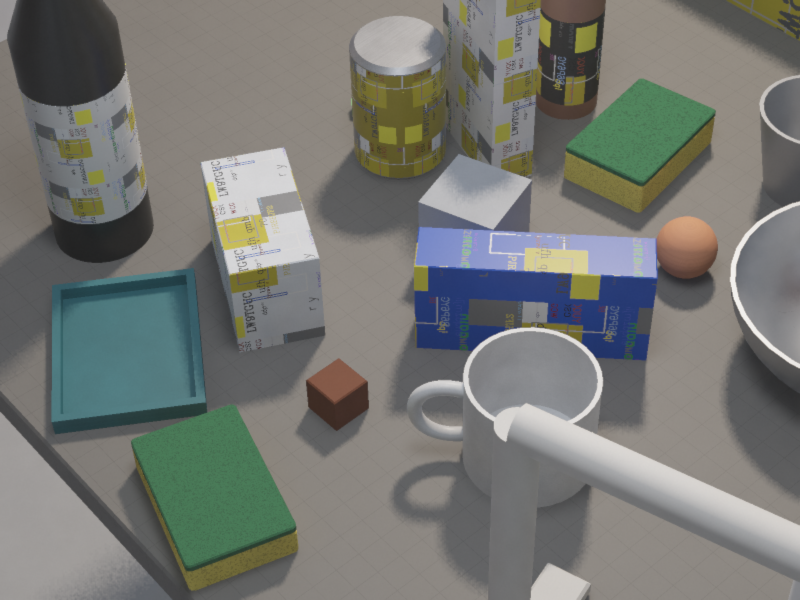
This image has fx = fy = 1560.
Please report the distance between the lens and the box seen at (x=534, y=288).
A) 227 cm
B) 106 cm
B
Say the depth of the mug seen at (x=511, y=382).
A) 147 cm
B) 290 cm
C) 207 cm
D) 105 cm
D
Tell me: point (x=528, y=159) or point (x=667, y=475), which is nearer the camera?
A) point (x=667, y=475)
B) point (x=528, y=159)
A
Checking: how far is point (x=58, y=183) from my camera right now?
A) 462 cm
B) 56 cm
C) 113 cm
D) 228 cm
C
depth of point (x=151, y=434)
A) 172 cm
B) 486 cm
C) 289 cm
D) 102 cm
D
